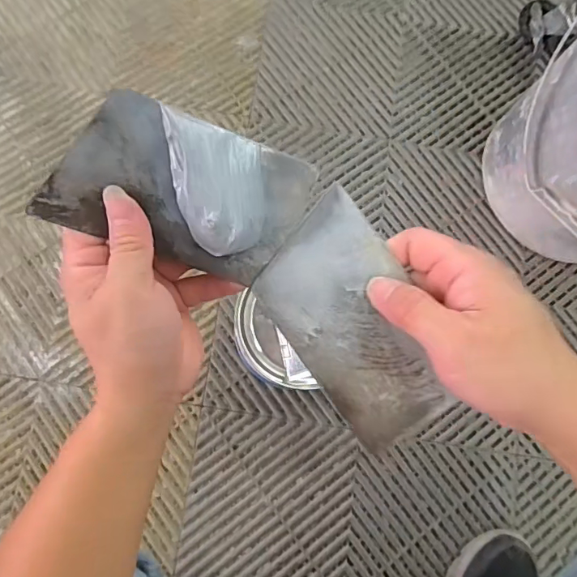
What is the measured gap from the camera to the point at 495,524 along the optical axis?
62.9cm

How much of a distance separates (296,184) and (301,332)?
0.080m

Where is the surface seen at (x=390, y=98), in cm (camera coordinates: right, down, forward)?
(14.2, -27.1, 74.4)

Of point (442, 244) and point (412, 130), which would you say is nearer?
point (442, 244)

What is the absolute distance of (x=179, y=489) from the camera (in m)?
0.587

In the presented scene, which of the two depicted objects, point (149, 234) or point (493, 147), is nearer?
point (149, 234)

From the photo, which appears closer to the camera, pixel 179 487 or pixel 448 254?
pixel 448 254

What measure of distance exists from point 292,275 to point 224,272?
0.038 m

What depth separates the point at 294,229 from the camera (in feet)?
0.913

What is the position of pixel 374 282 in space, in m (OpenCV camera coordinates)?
(0.045, -0.003, 0.270)

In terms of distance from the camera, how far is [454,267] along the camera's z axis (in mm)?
252

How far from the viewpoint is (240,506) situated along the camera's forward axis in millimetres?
593

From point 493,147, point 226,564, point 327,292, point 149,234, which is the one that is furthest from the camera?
point 493,147

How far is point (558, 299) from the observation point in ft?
2.354

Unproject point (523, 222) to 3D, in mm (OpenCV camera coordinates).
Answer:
(303, -84, 688)

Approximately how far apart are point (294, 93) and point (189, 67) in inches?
6.05

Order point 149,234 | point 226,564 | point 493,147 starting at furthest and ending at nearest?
point 493,147, point 226,564, point 149,234

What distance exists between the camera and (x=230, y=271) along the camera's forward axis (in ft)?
0.898

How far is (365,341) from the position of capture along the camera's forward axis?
0.892 ft

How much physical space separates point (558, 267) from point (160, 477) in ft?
1.976

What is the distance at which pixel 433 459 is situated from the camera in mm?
641

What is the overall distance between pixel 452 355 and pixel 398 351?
0.133 ft

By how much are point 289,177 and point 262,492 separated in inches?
17.88
